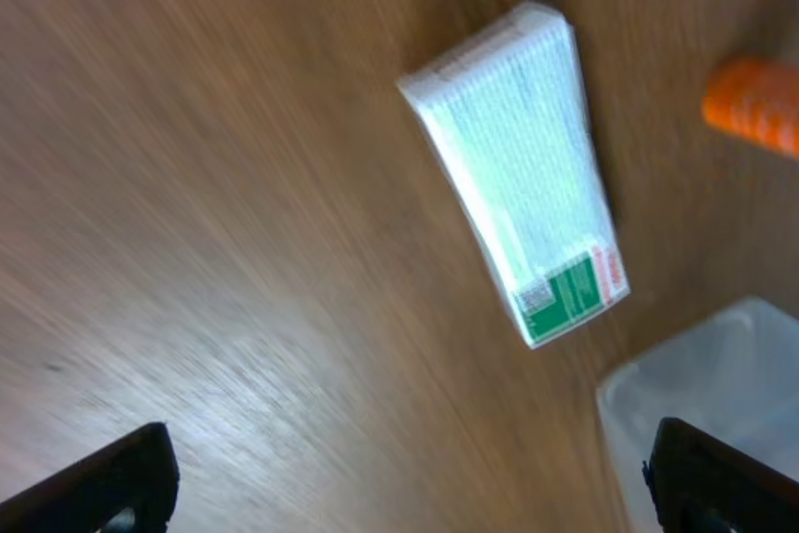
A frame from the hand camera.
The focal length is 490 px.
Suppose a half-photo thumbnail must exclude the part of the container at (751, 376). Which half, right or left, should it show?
left
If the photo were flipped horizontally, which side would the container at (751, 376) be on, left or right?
left
